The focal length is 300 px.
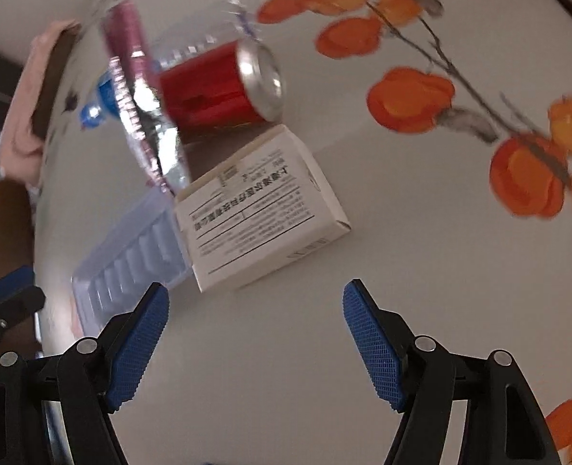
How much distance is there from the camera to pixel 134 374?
0.073 meters

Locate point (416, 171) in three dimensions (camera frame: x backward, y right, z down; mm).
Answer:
(-167, 81, -36)

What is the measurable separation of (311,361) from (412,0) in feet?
0.958

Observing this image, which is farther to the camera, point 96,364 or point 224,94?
point 224,94

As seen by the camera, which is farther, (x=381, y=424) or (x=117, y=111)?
(x=117, y=111)

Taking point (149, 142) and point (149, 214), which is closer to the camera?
point (149, 142)

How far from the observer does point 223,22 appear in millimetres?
177

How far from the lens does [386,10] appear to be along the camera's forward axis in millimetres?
185

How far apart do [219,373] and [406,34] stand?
29.5 centimetres

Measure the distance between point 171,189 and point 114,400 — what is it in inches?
7.11

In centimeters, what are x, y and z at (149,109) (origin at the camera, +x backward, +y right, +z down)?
(-17.1, -9.0, -8.2)

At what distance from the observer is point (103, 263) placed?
249 millimetres

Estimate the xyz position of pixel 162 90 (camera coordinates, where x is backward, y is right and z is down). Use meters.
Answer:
(-0.179, -0.087, -0.101)

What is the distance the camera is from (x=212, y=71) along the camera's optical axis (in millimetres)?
166

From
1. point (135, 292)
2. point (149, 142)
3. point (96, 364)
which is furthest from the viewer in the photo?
point (135, 292)

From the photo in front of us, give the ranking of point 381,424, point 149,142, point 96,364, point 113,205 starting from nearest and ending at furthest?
point 96,364
point 381,424
point 149,142
point 113,205

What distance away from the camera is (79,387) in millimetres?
52

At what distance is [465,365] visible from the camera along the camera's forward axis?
72mm

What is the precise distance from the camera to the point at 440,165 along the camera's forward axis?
0.161 metres

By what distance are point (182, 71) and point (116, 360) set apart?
185 millimetres

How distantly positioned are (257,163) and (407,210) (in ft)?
0.305

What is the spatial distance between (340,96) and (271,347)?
17.9 centimetres

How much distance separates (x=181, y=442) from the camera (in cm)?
20.3
